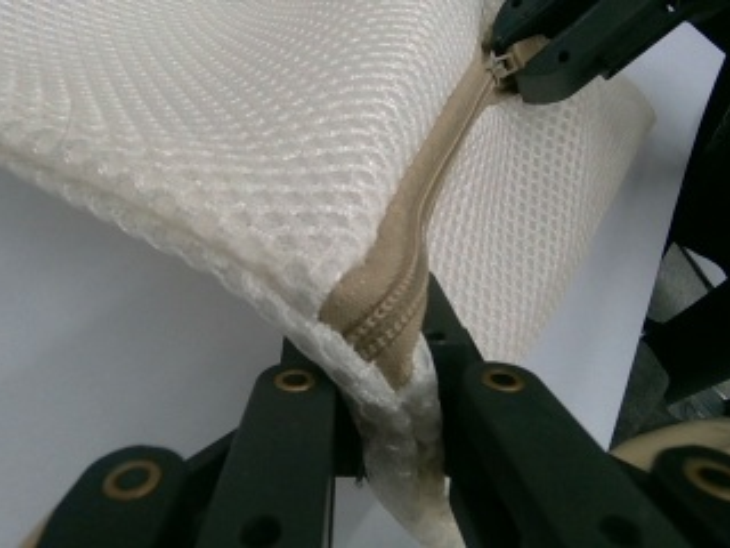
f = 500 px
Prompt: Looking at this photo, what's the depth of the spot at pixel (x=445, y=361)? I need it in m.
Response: Approx. 0.078m.

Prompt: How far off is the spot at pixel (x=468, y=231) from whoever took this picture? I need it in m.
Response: Approx. 0.154m.

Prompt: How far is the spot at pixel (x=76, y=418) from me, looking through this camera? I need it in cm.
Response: Approx. 9.3cm.

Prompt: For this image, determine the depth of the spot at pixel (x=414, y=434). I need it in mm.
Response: Approx. 75mm.

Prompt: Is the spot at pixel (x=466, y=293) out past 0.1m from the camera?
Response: Yep.

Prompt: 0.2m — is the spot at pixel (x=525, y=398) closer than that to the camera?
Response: Yep.

